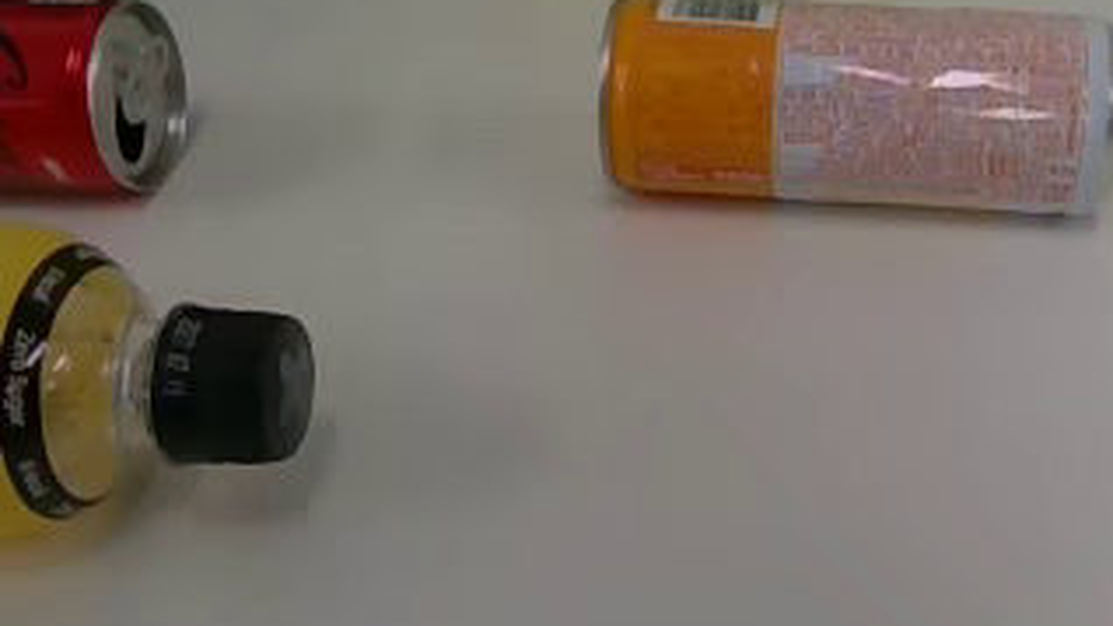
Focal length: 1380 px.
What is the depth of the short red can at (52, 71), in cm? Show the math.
Physical size ≈ 5.2 cm
Edges: (52, 1), (52, 194)
Size in pixels = 194 − 1 = 193 px
Depth = focal length × physical size / size in pixels = 1380 × 5.2 / 193 = 37.2 cm
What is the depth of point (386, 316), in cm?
34.4
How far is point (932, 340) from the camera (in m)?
0.337
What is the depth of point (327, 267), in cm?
36.0
